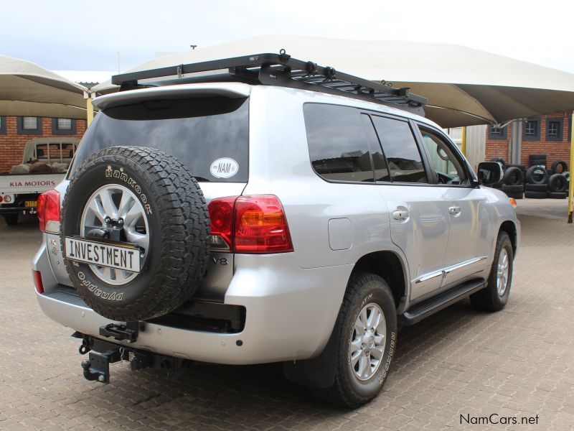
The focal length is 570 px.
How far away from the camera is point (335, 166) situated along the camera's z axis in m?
3.43

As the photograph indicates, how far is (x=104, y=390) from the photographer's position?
12.8 ft

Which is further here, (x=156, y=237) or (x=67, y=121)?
(x=67, y=121)

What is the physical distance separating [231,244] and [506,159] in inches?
973

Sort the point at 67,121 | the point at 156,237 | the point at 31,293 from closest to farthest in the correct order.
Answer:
the point at 156,237 < the point at 31,293 < the point at 67,121

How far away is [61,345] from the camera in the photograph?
192 inches

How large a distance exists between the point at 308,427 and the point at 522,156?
25050 mm

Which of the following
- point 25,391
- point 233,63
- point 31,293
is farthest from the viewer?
point 31,293

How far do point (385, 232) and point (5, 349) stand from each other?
132 inches

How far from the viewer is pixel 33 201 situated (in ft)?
38.5

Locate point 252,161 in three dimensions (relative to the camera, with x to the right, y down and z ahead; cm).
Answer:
(-17, -27, 294)

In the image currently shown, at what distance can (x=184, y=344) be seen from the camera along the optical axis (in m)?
2.87

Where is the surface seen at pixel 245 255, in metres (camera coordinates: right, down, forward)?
(-0.20, 0.20, 2.81)

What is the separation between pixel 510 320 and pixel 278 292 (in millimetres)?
3717

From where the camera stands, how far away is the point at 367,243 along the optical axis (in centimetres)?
339

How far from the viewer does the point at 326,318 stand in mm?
3084

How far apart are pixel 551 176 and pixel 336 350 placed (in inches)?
849

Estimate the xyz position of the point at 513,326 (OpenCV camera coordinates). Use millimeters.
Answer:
(2155, 1055, 5457)

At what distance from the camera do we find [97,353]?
3242 millimetres

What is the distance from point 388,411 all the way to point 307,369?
0.68 m

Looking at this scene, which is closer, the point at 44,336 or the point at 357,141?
the point at 357,141

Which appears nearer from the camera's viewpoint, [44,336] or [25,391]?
[25,391]

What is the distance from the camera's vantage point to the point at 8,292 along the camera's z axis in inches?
273
